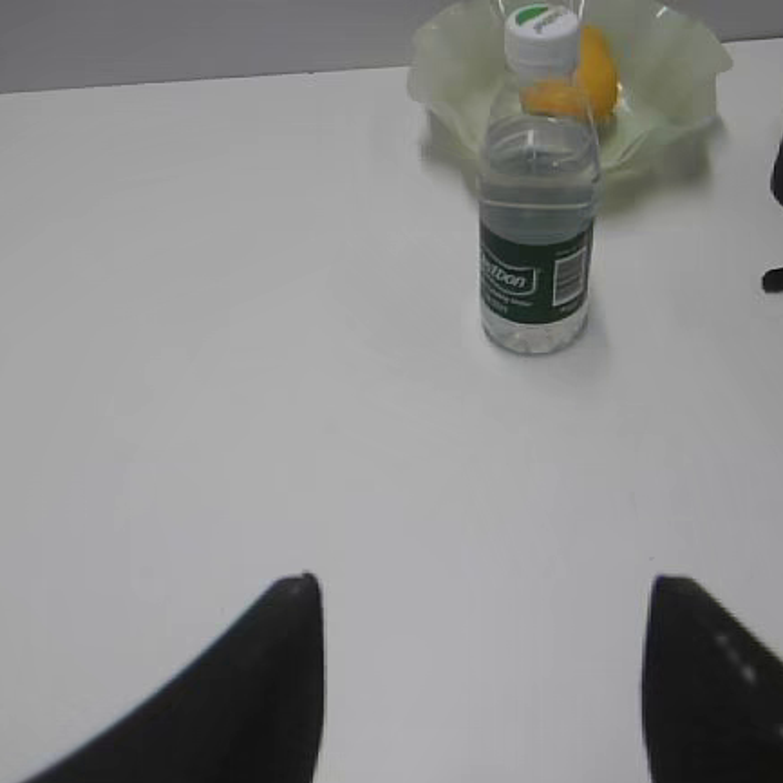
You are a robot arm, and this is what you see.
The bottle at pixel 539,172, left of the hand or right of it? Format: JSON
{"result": "right"}

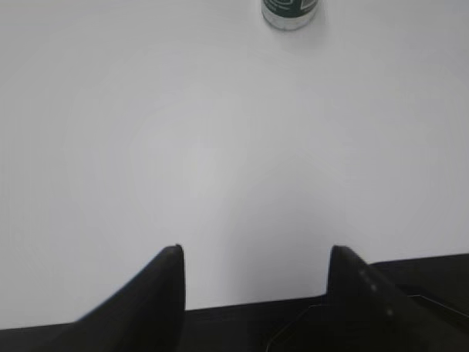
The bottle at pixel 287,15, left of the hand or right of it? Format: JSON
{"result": "right"}

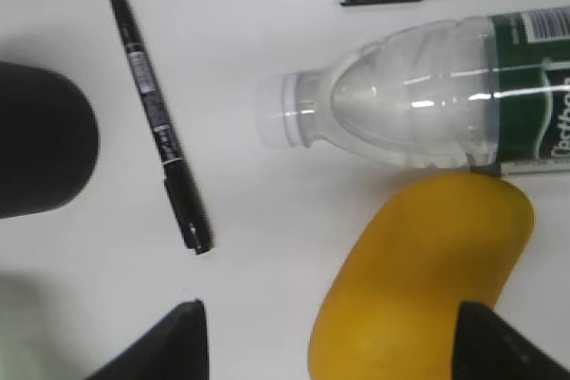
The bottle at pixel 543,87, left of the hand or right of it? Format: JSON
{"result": "right"}

